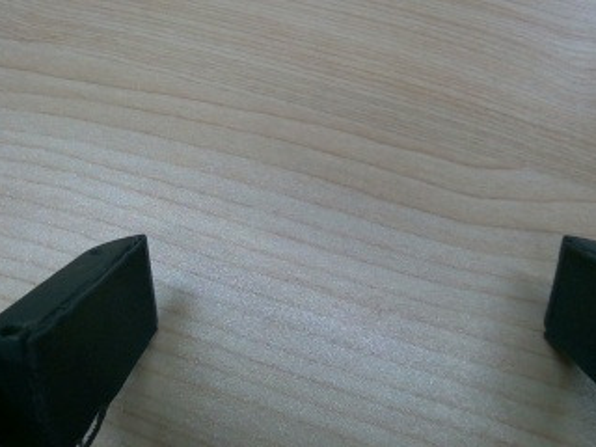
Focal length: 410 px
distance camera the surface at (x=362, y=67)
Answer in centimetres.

Along the camera's viewing axis, the surface at (x=362, y=67) is 13.3 centimetres out.

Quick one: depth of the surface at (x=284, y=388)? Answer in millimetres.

The z-distance from the camera to the surface at (x=284, y=388) is 91 millimetres.

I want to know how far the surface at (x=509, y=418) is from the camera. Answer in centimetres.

The z-distance from the camera to the surface at (x=509, y=418) is 8.6 centimetres.

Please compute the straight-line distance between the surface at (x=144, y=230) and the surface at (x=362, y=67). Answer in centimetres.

The vector from the surface at (x=144, y=230) to the surface at (x=362, y=67) has a length of 8.5 centimetres.

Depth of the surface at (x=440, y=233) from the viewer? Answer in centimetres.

The surface at (x=440, y=233) sits 10.6 centimetres from the camera.

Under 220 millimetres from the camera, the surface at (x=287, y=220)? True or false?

True

